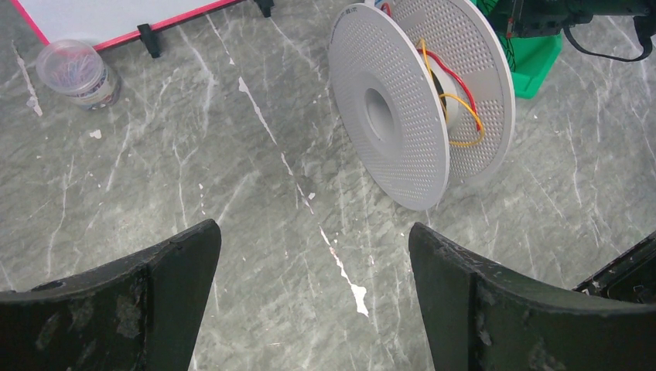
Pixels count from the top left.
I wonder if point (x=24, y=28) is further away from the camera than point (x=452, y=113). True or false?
True.
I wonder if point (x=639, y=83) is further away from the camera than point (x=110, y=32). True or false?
True.
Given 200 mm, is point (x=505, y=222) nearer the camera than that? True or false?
False.
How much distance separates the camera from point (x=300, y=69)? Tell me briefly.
Maybe 434 mm.
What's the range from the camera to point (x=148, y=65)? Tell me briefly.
Depth: 411 mm.
